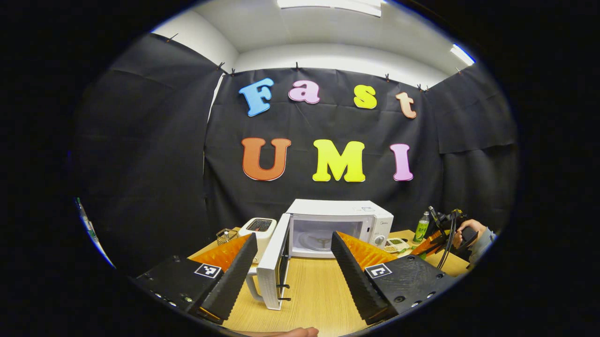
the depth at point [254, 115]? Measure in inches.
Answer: Point [254, 115] has a depth from the camera of 35.8 in.
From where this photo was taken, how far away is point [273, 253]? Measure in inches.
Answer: The distance between the lens and point [273, 253] is 9.1 in.
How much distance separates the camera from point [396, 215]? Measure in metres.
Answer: Measured from the camera, point [396, 215] is 0.818 m away.
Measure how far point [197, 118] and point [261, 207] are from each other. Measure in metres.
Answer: As the crow flies, point [197, 118] to point [261, 207] is 0.758 m.
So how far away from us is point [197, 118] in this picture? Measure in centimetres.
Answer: Measured from the camera, point [197, 118] is 72.1 cm away.
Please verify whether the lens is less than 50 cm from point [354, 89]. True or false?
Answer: false
